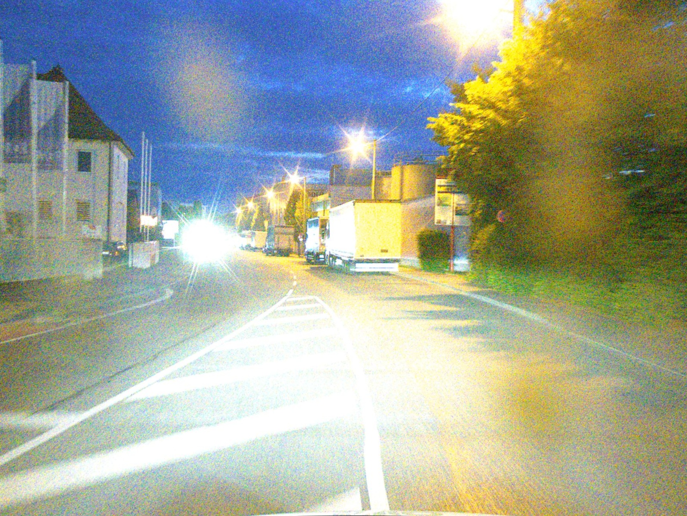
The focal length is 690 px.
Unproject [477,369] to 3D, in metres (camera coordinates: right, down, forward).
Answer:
(1.76, 1.40, 9.10)

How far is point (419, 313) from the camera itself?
16743 millimetres

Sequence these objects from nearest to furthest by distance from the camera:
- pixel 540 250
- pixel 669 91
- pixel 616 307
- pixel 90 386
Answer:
pixel 90 386 < pixel 669 91 < pixel 616 307 < pixel 540 250

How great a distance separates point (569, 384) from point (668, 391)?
1.06m

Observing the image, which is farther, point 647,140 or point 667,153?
point 647,140

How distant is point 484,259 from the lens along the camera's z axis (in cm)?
2921

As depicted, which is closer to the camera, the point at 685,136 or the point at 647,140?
the point at 685,136

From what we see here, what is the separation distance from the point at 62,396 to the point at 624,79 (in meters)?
10.4

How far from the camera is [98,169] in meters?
43.3

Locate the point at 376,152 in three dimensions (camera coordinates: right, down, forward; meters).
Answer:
(2.77, -8.49, 58.22)

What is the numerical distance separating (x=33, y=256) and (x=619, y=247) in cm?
1670

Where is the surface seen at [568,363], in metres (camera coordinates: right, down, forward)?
(3.16, 1.41, 9.72)

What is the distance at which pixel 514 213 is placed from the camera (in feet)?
70.9

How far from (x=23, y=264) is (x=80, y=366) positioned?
13.1 metres

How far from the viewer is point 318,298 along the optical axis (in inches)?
827

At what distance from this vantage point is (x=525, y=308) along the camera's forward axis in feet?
55.5

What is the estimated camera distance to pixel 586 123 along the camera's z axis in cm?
1390

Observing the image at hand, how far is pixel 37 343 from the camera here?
1141cm

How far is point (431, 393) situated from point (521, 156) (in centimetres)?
1077

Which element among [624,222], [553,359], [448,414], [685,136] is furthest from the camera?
[624,222]

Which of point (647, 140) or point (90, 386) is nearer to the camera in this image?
point (90, 386)

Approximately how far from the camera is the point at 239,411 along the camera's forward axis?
6.57 m

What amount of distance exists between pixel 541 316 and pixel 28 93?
1735 centimetres
